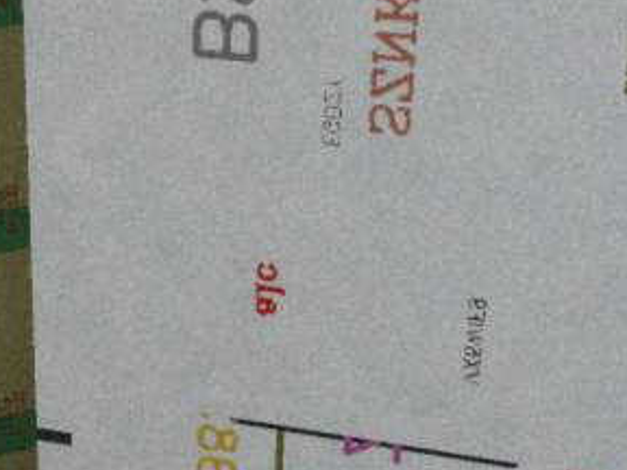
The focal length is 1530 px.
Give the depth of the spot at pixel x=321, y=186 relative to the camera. 0.237 metres
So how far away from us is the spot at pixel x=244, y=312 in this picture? 0.248 metres
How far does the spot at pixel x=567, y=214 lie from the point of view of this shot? 0.229 metres
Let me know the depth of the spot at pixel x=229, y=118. 0.236 metres
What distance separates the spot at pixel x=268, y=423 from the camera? 0.254 metres
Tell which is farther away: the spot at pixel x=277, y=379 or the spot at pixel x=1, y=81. the spot at pixel x=1, y=81
